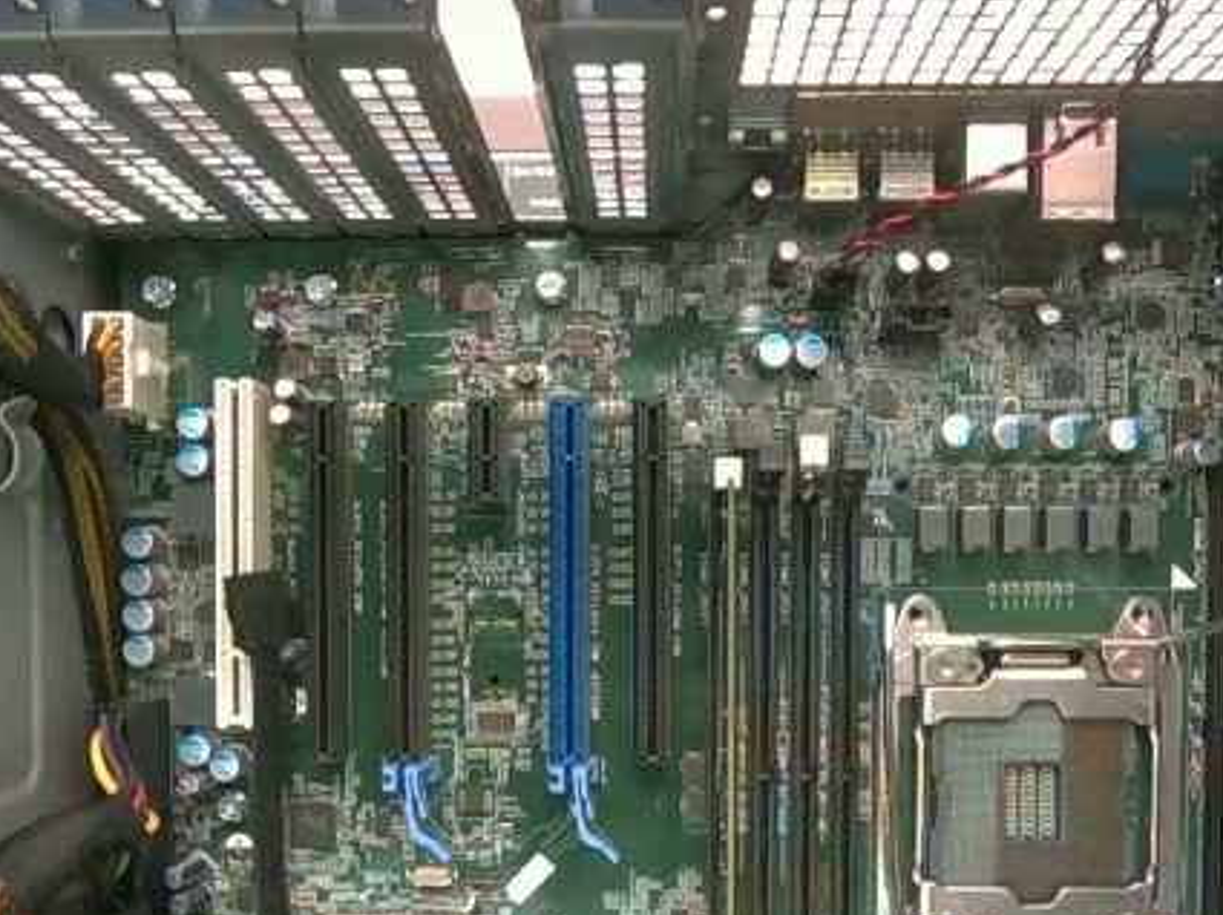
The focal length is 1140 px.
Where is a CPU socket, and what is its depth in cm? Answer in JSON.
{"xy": [1028, 775], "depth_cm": 28.5}
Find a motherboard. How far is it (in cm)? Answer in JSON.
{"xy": [755, 588], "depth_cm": 28.5}
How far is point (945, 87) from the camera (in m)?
0.248
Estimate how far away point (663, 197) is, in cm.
26.0
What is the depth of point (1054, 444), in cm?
27.7
